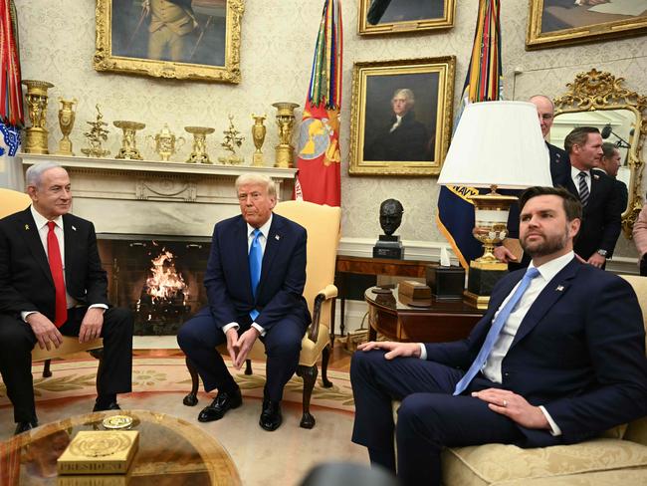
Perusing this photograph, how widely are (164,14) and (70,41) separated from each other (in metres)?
0.98

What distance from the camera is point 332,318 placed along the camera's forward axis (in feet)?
14.6

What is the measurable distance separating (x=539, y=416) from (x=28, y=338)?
2.47 m

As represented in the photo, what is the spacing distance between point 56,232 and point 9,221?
0.24m

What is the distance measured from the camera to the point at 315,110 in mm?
4863

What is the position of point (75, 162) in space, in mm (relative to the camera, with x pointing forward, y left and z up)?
(4672, 2375, 766)

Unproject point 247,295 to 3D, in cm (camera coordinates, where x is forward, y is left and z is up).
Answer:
(307, 48, -33)

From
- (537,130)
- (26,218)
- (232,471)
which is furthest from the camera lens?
(26,218)

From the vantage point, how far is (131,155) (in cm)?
481

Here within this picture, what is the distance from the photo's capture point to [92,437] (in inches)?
65.4

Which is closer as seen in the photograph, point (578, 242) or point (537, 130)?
point (537, 130)

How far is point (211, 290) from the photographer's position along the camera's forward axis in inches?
122

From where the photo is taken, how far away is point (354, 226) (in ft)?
17.4

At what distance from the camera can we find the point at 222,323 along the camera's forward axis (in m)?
2.90

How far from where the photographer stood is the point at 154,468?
159 centimetres

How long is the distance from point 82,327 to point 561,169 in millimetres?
3142

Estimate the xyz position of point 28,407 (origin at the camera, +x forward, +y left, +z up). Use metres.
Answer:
(2.61, 1.58, -0.88)

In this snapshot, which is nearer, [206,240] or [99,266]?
[99,266]

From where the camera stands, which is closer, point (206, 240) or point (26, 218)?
point (26, 218)

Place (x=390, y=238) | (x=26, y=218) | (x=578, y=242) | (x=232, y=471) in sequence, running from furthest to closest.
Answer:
(x=390, y=238) → (x=578, y=242) → (x=26, y=218) → (x=232, y=471)

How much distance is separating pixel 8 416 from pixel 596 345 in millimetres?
3132

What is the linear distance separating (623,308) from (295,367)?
179 centimetres

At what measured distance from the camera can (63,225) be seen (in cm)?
296
